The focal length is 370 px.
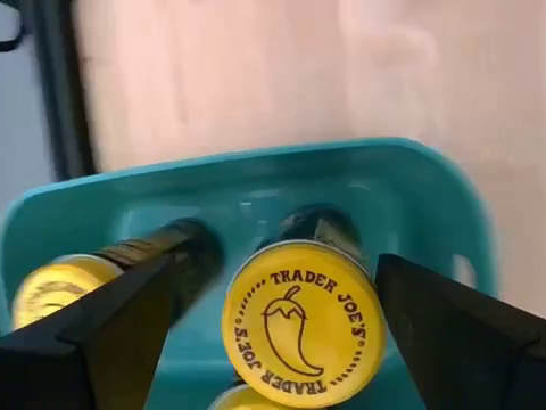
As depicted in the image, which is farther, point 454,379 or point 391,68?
point 391,68

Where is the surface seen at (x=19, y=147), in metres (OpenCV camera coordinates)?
(-0.175, -0.040, 0.241)

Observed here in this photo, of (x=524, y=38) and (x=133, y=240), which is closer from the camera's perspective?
(x=133, y=240)

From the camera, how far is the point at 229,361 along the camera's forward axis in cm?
22.4

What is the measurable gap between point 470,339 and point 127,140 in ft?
0.659

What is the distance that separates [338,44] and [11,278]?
0.640ft

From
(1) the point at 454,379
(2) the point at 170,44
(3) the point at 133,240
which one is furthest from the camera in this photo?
(2) the point at 170,44

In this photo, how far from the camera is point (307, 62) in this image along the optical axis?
0.197m

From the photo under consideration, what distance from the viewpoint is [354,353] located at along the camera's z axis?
101 mm

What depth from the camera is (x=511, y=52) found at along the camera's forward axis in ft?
0.603

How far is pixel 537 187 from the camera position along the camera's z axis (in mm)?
190

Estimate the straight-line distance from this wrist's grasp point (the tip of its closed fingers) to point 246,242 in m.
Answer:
0.102

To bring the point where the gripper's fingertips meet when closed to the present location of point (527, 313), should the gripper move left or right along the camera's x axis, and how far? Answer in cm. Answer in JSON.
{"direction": "right", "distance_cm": 4.5}

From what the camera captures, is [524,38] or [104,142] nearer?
[524,38]

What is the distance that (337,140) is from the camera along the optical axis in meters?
0.200

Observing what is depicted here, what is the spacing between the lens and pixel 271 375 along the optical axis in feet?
0.345

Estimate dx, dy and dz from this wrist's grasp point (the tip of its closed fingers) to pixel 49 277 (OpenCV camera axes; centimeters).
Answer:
(-7.3, 0.3, 0.2)

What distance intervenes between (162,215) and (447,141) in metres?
0.161

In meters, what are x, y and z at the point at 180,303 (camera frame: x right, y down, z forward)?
(-0.039, 0.041, 0.152)

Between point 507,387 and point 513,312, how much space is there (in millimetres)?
13

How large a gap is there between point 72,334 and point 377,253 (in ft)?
0.566

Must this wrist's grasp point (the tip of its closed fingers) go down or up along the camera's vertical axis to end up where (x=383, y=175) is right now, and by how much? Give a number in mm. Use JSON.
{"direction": "up", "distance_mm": 35}

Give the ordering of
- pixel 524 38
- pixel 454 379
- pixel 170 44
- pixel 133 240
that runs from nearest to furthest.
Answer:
pixel 454 379
pixel 133 240
pixel 524 38
pixel 170 44

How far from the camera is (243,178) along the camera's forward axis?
0.632 ft

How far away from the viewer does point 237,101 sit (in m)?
0.205

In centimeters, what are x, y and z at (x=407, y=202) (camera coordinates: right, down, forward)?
(6.9, -0.1, 19.4)

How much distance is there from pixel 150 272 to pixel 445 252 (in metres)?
0.132
